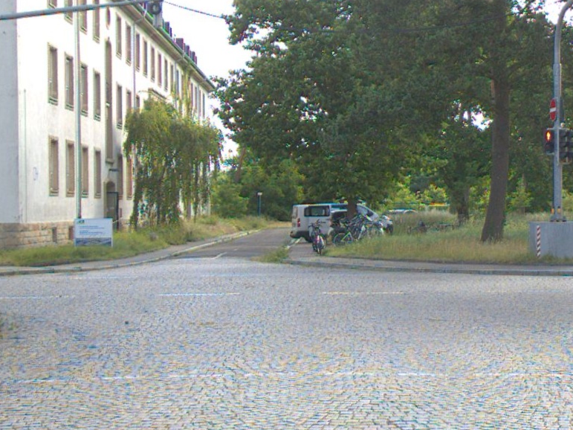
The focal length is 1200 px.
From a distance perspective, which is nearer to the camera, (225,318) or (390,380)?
(390,380)

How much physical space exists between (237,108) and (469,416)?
1708 inches

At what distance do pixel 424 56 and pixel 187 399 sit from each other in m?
27.7

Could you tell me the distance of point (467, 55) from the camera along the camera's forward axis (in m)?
35.9

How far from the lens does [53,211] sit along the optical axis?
4870 centimetres

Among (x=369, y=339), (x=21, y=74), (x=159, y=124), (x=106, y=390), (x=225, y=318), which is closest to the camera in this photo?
(x=106, y=390)

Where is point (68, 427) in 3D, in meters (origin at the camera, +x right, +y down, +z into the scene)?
(-1.57, 1.47, 8.96)

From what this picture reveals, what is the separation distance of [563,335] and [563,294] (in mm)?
6672

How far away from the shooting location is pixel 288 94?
49.3 meters

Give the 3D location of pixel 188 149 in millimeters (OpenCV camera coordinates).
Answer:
(-4944, -3188, 61988)

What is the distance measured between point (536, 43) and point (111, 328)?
22082mm

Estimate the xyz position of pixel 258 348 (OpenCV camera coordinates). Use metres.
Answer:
(-0.30, 1.40, 13.35)

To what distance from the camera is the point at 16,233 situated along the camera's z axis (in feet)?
143

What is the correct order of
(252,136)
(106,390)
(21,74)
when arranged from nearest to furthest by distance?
(106,390), (21,74), (252,136)

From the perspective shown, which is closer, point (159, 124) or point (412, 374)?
point (412, 374)

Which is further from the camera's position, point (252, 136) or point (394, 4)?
point (252, 136)

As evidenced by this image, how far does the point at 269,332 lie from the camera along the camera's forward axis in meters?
15.1

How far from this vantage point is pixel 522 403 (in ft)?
30.9

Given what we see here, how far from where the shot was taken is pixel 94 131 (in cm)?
5672

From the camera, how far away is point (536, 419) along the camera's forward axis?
874 cm

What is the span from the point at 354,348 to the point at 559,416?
14.7 feet

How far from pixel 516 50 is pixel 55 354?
24.3m

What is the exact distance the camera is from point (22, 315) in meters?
18.9
